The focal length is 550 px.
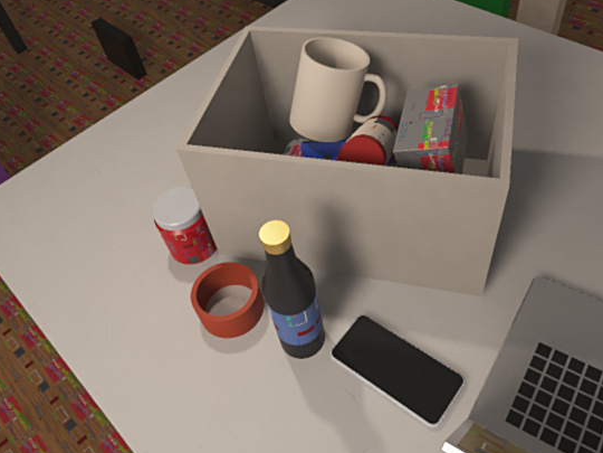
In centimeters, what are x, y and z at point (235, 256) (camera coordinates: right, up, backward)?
(-10.0, -4.5, -82.4)

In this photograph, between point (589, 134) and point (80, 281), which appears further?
point (589, 134)

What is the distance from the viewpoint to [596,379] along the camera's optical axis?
637 millimetres

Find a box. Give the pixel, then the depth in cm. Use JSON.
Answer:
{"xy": [432, 131], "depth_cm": 65.7}

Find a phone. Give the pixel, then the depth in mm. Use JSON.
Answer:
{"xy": [399, 370], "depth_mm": 677}

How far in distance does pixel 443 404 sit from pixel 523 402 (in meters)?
0.09

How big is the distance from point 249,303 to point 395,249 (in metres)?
0.20

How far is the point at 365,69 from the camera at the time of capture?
722 millimetres

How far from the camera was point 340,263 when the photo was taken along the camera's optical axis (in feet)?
2.50

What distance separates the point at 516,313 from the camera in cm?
71.3

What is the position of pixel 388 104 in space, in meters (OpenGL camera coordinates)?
(0.133, 0.187, -0.839)

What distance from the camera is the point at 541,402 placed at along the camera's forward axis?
629 millimetres

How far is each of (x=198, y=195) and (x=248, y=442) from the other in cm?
31.3

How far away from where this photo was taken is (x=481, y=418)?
62.7 cm

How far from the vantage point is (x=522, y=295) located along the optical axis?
72.7 cm

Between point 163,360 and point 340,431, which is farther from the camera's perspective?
point 163,360

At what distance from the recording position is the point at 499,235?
78.9cm

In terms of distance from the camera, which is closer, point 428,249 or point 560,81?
point 428,249

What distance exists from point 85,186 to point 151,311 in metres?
0.31

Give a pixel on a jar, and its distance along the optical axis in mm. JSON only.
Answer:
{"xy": [183, 226], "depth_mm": 754}
